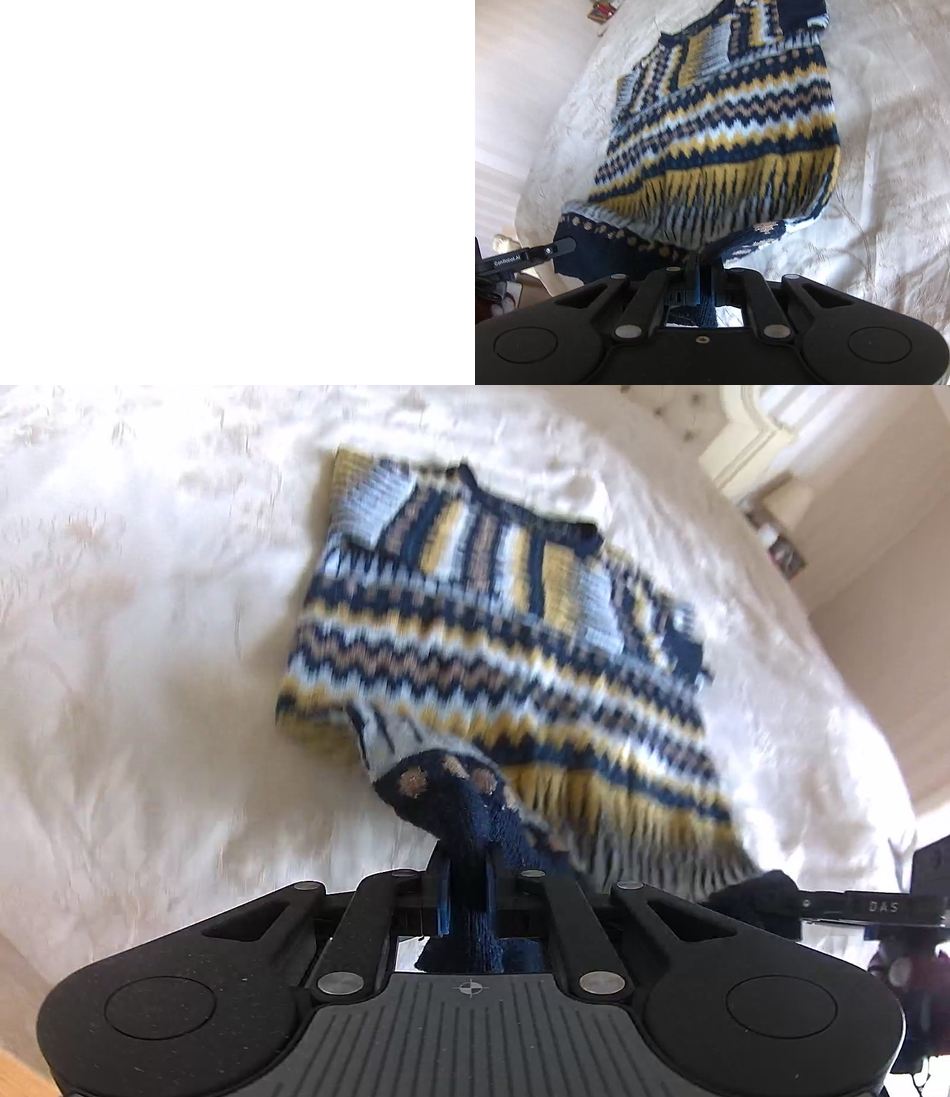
Q1. Depth to the wall near (515, 52), please. (Unit: millimetres) Leave out the unit.
A1. 1086

Q2. Depth to the sweater near (728, 113), please. (Unit: millimetres) Leave out the unit.
A2. 267

Q3. Depth to the white embossed bedspread near (886, 147), please. (Unit: millimetres) Leave out the unit.
A3. 156

Q4. Depth to the point at (546, 267), please. (Unit: millimetres) Leave out the unit.
A4. 500

Q5. Depth to the point at (670, 16), please. (Unit: millimetres) Leave out the unit.
A5. 511

Q6. Depth to the point at (681, 165), please. (Unit: millimetres) Leave out the unit.
A6. 278

Q7. Can you tell me whether the point at (620, 90) or the point at (862, 56) is closer to the camera?
A7. point at (862, 56)

Q8. From where the camera sits, does the point at (579, 57) lie nearer than the point at (900, 234)?
A8. No

